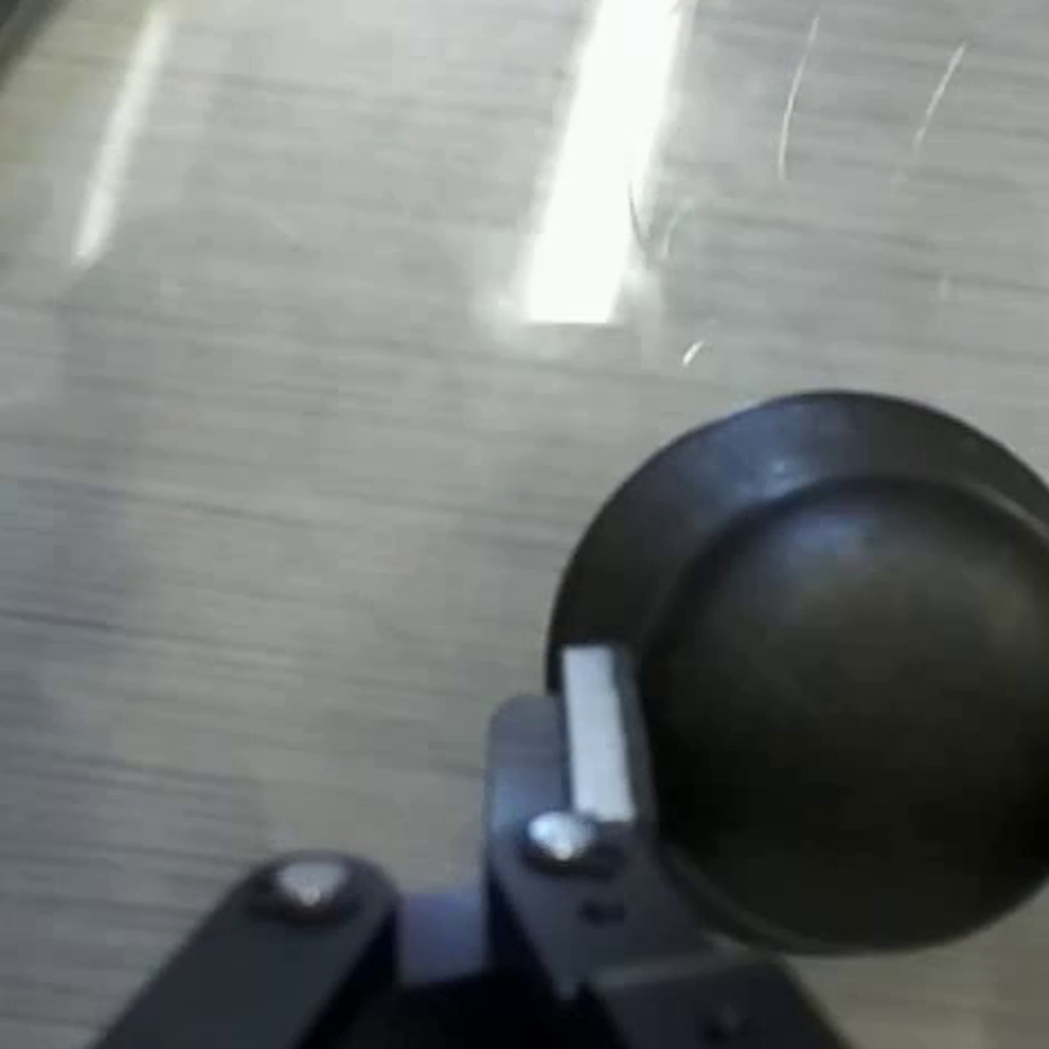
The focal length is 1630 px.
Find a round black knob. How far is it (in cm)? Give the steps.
Location: (834, 575)
Edges: (723, 419), (995, 917)
Apparent size = √((995 - 723)² + (917 - 419)²) = 567 px
True size ≈ 5.7 cm
Distance = focal length · true size / apparent size = 1630 · 5.7 / 567 = 16.4 cm
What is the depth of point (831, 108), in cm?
20.7
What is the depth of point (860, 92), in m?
0.206
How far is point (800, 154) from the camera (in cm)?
20.7
